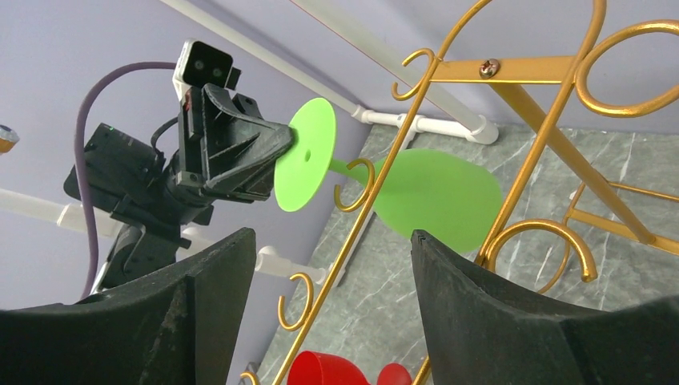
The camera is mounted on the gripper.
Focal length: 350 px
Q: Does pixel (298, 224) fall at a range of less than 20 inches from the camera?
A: no
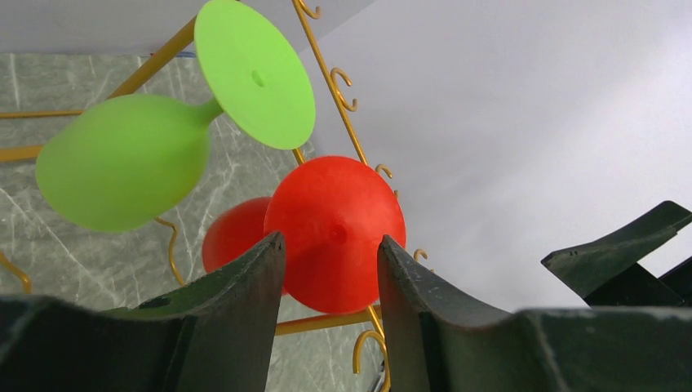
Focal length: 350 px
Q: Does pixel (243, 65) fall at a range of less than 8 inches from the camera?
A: yes
